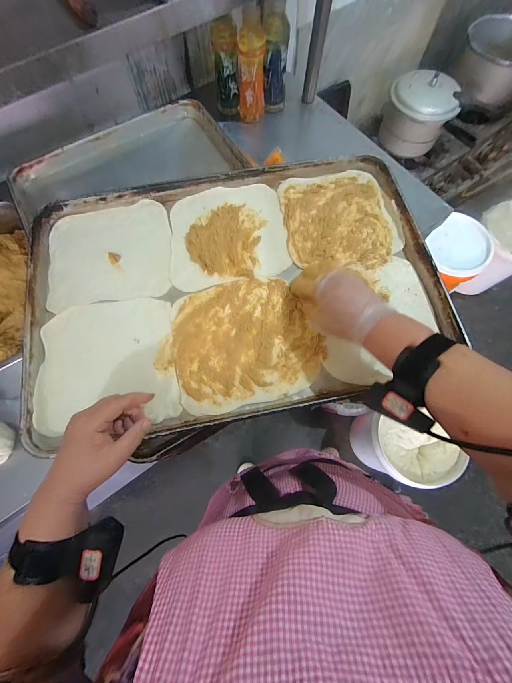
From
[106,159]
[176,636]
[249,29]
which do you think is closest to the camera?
[176,636]

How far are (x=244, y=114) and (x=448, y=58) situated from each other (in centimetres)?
141.4

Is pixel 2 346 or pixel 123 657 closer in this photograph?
pixel 123 657

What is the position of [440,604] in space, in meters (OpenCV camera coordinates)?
(0.118, 0.169, 0.181)

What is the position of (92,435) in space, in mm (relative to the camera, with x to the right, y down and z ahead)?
(-170, 98, 289)

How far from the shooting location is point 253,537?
0.253 m

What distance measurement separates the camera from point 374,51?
1.223m

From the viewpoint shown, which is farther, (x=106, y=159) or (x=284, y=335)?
(x=106, y=159)

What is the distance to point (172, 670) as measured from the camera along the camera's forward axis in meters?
0.170

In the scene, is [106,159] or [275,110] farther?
[275,110]

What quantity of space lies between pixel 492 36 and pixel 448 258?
98.7 centimetres

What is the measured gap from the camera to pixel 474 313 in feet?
5.263

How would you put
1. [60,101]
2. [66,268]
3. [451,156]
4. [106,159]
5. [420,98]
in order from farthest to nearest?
[451,156]
[420,98]
[60,101]
[106,159]
[66,268]

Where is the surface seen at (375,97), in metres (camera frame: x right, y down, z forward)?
(0.576, -1.174, 1.401)

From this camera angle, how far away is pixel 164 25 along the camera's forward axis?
763mm

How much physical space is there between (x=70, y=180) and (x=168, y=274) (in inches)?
12.66

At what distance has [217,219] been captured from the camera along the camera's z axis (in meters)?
0.472

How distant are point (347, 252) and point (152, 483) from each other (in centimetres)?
123.1

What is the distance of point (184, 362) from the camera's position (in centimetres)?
40.1

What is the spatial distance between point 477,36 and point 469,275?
108.2cm

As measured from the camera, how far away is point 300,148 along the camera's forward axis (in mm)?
910

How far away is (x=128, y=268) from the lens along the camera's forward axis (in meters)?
0.452

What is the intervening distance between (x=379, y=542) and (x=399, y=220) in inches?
18.14
